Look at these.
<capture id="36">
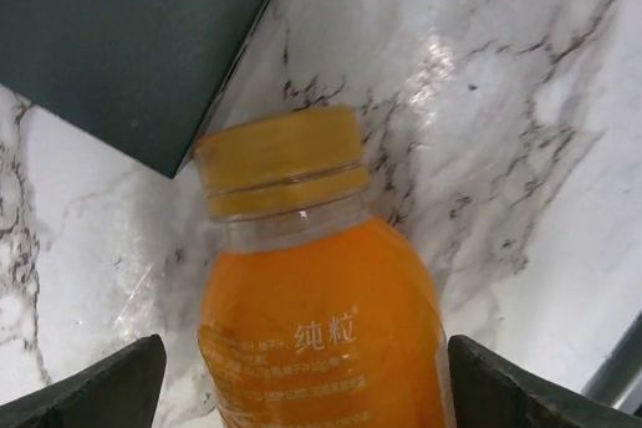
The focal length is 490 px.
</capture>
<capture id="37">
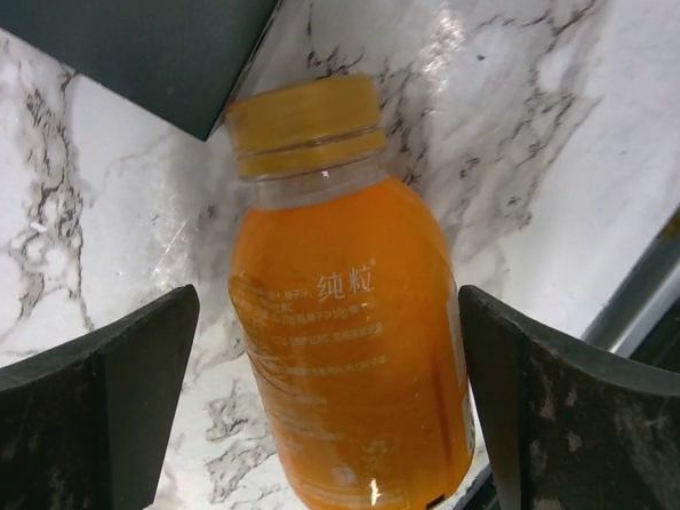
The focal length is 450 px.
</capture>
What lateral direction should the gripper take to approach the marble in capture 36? right
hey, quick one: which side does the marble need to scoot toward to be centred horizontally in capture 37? left
